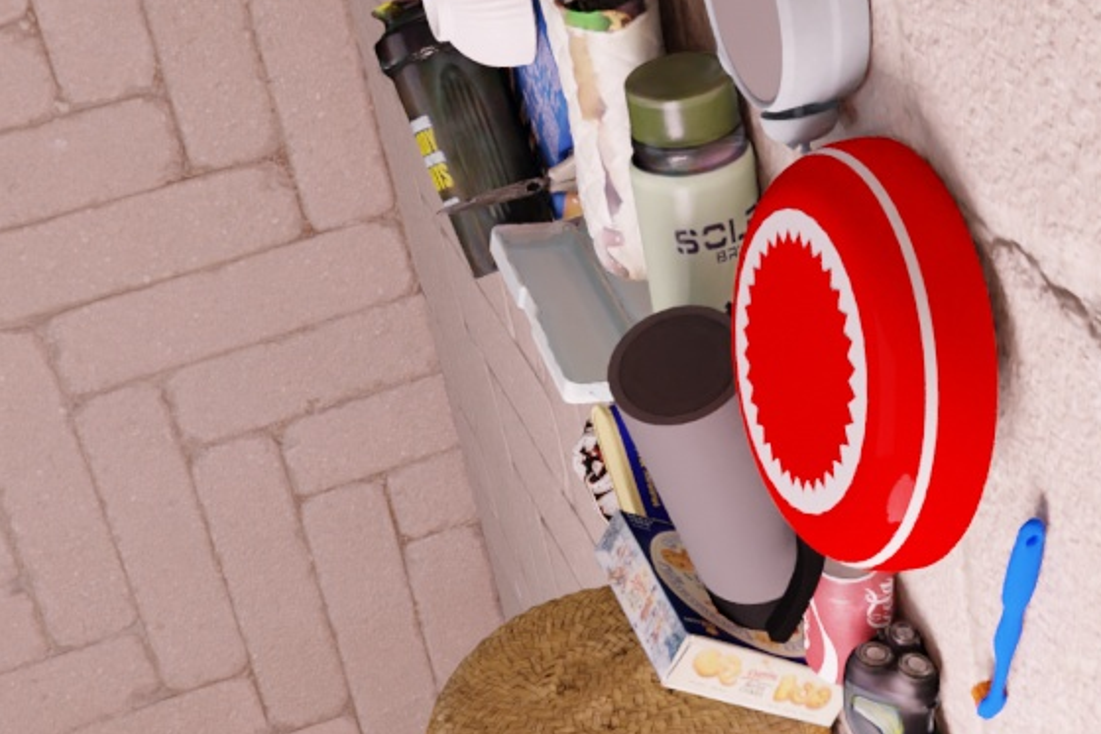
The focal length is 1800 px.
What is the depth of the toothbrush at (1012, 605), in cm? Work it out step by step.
Opposite edges: (1038, 515), (983, 719)
Real span across the view ≈ 10.1 cm
Span in pixels = √((1038 - 983)² + (719 - 515)²) = 211 px
Depth = focal length · real span / span in pixels = 1800 · 10.1 / 211 = 86.2 cm
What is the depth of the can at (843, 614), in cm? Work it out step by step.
Opposite edges: (836, 560), (836, 684)
Real span across the view ≈ 7.3 cm
Span in pixels = 684 - 560 = 124 px
Depth = focal length · real span / span in pixels = 1800 · 7.3 / 124 = 106.0 cm
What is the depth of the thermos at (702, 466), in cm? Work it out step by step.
Opposite edges: (656, 312), (753, 627)
Real span across the view ≈ 19.7 cm
Span in pixels = √((753 - 656)² + (627 - 312)²) = 330 px
Depth = focal length · real span / span in pixels = 1800 · 19.7 / 330 = 107.5 cm
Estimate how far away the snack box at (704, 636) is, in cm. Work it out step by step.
Opposite edges: (601, 537), (831, 725)
Real span across the view ≈ 20.1 cm
Span in pixels = √((831 - 601)² + (725 - 537)²) = 297 px
Depth = focal length · real span / span in pixels = 1800 · 20.1 / 297 = 121.8 cm
